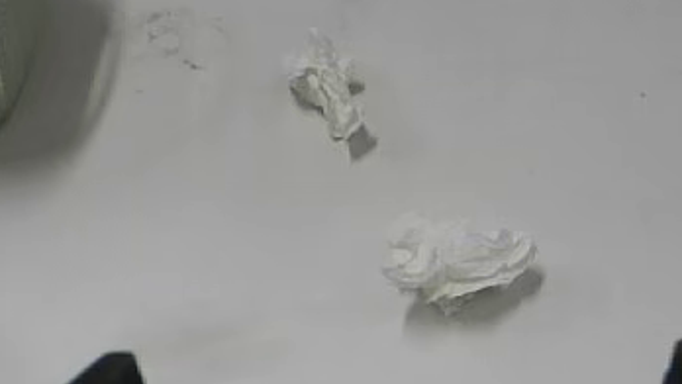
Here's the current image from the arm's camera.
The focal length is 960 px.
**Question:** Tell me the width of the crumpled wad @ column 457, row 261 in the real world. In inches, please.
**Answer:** 1.4 inches

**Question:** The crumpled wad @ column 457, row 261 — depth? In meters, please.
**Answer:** 0.373 meters

